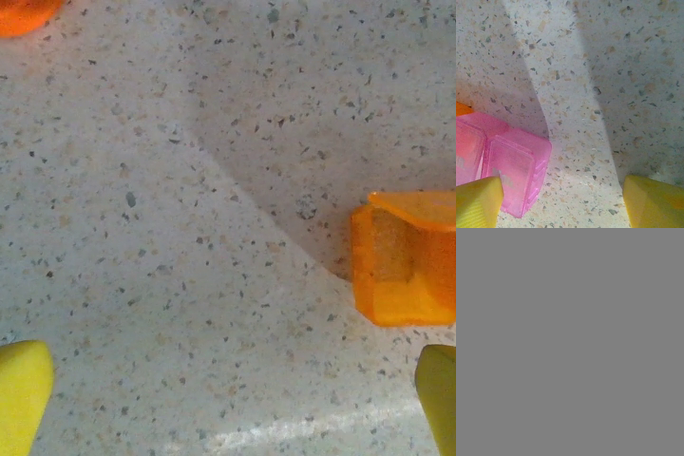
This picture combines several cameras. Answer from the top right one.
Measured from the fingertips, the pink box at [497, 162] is 3 cm away.
